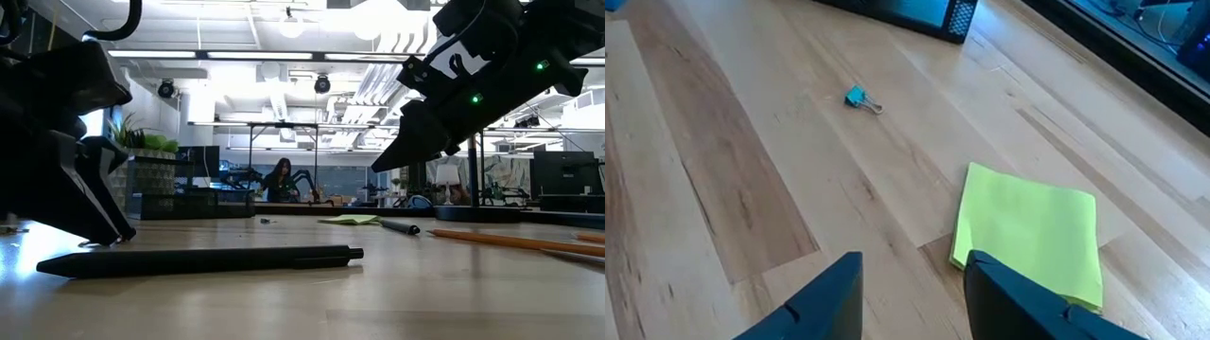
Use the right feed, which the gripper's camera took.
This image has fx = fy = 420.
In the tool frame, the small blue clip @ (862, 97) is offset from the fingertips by 24 millimetres left, 22 millimetres up and 184 millimetres forward.
